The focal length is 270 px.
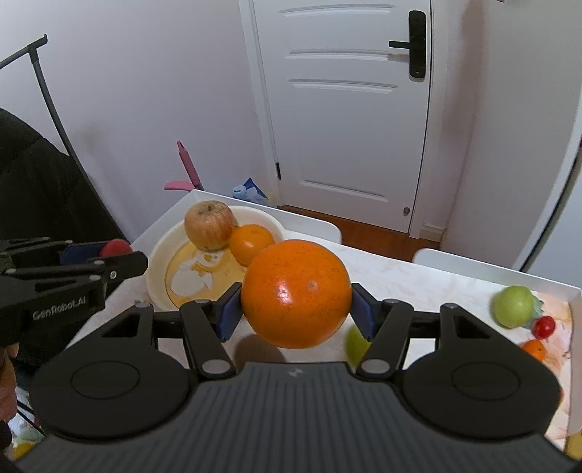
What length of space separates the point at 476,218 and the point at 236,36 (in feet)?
3.941

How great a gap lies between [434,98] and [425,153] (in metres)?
0.255

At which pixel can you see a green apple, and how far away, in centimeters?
(515,306), 22.0 centimeters

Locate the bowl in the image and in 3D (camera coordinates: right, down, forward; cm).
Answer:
[160,262], at (-19.3, 5.4, 35.6)

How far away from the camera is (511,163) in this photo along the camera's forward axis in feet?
1.333

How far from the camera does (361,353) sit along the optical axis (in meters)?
0.222

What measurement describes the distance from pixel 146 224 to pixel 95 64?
0.595 m

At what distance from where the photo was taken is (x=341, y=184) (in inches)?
54.91

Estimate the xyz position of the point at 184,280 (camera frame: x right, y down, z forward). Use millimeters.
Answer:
(-151, 77, 349)

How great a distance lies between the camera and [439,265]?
0.311 meters

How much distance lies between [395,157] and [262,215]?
0.952m

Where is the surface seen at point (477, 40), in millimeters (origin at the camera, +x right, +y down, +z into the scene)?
(665, -670, 633)

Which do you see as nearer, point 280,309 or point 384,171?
point 280,309

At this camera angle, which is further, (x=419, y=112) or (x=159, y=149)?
(x=419, y=112)

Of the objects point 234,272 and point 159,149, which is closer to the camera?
point 234,272

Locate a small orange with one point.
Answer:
(535, 349)

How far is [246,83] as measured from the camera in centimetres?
116.3

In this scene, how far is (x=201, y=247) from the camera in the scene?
368 millimetres

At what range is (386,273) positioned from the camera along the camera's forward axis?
33.0 centimetres

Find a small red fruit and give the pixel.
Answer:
(544, 326)

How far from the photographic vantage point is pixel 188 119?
3.093ft
